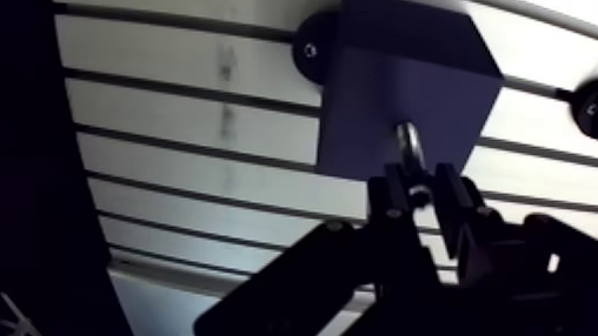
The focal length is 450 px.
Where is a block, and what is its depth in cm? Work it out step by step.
Position in the image: (402, 78)
Edges: (323, 78), (489, 114)
Span in the image = √((489 − 323)² + (114 − 78)²) = 170 px
True span ≈ 7.8 cm
Distance from the camera = focal length × true span / span in the image = 450 × 7.8 / 170 = 20.6 cm
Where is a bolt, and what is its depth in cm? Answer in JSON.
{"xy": [410, 142], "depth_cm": 19.5}
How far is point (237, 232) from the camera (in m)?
0.37
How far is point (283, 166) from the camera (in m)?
0.33
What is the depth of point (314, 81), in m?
0.26
